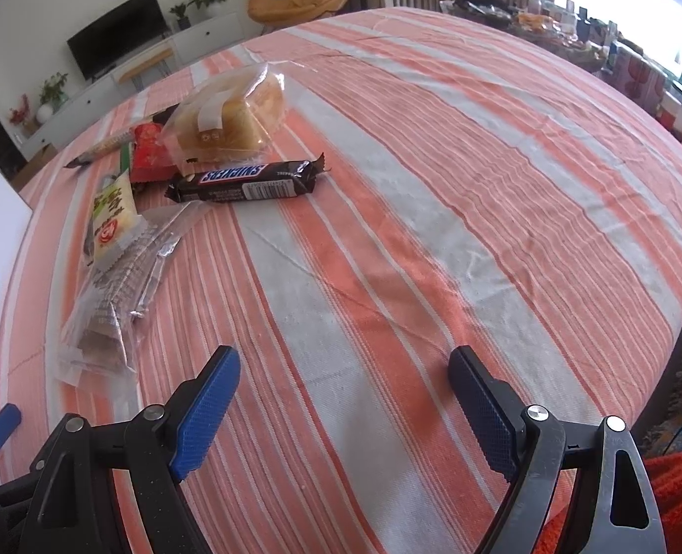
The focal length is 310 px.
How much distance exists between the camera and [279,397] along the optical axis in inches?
4.67

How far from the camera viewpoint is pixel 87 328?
12.6cm

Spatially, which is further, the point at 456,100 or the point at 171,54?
the point at 171,54

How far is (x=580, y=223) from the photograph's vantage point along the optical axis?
0.140 metres

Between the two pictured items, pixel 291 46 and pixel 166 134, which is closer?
pixel 166 134

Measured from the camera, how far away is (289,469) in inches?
4.02

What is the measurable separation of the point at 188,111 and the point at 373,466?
237 mm

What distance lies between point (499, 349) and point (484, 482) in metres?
0.057

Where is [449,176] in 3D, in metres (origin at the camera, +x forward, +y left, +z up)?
(0.170, -0.066, 0.061)

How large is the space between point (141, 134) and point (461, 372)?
0.998 ft

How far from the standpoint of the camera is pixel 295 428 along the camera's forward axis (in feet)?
0.364

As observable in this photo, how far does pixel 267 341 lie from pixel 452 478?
3.85 inches

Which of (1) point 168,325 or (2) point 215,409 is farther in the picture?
(1) point 168,325

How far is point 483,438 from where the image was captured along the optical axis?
77 mm

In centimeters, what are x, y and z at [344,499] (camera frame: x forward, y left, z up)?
(9.4, -0.2, -8.4)

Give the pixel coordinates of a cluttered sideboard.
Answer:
[566,24]

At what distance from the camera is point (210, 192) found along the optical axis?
176 millimetres

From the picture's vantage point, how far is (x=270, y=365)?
0.415 ft
